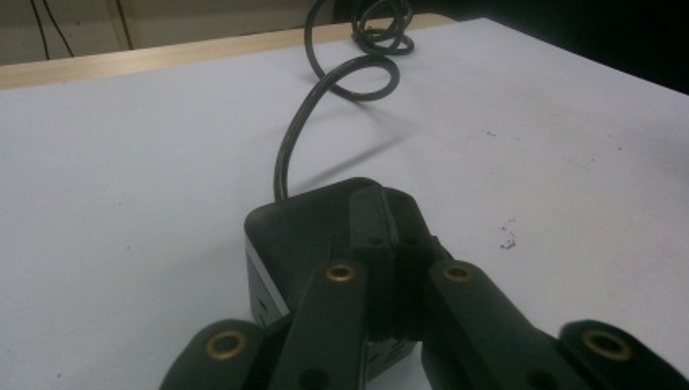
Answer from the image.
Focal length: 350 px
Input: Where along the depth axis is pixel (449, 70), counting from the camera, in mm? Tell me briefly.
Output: Pixel (449, 70) is at a depth of 400 mm.
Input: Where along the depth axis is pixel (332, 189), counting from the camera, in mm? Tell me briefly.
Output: Pixel (332, 189) is at a depth of 139 mm.
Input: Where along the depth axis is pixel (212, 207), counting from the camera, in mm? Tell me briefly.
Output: Pixel (212, 207) is at a depth of 204 mm.
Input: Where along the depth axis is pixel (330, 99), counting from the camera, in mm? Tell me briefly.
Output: Pixel (330, 99) is at a depth of 312 mm.
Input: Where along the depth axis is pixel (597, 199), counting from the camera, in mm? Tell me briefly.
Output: Pixel (597, 199) is at a depth of 260 mm.
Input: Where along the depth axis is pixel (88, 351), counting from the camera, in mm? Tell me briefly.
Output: Pixel (88, 351) is at a depth of 141 mm.
